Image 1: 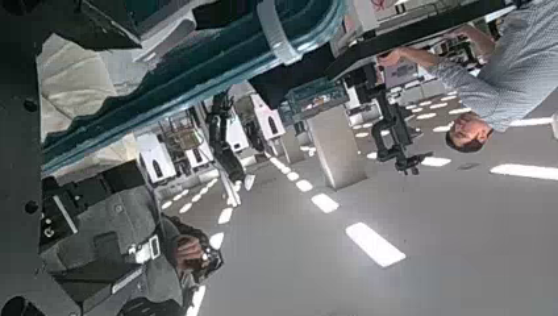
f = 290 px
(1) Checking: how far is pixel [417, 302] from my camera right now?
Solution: Somewhere near 229cm.
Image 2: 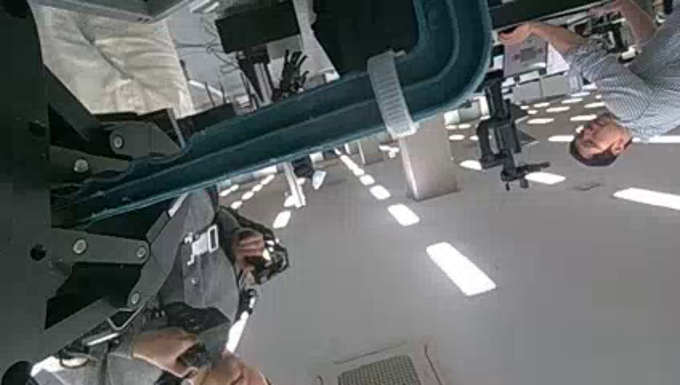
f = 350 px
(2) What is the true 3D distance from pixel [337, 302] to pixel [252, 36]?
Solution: My estimate is 248cm.
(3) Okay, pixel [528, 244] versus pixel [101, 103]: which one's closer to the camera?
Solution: Pixel [101, 103] is in front.
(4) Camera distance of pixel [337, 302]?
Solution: About 346cm.
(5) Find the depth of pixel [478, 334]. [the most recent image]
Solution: I'd say 249cm.
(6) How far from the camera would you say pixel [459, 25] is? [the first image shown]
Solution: About 170cm.
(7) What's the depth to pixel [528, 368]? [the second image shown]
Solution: 208cm or so.
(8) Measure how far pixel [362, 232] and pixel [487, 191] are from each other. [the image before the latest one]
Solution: Around 163cm.
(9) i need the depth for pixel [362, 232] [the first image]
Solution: Roughly 376cm from the viewpoint.
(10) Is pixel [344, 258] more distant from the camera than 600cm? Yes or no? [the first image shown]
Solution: no
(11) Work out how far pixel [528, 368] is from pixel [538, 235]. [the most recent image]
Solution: Just about 191cm.
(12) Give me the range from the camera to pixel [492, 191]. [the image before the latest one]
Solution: Roughly 350cm from the viewpoint.
